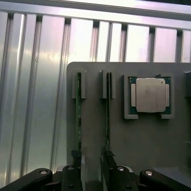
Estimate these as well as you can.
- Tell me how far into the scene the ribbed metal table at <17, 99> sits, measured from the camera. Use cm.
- approximately 20.3 cm
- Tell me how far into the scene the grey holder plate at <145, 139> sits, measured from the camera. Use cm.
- approximately 21.1 cm
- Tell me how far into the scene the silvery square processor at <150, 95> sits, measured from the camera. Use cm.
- approximately 20.1 cm
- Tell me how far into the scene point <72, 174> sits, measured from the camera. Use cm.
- approximately 9.1 cm
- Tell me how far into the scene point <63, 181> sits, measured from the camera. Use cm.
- approximately 8.5 cm
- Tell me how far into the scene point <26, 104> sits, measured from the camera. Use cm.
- approximately 20.4 cm
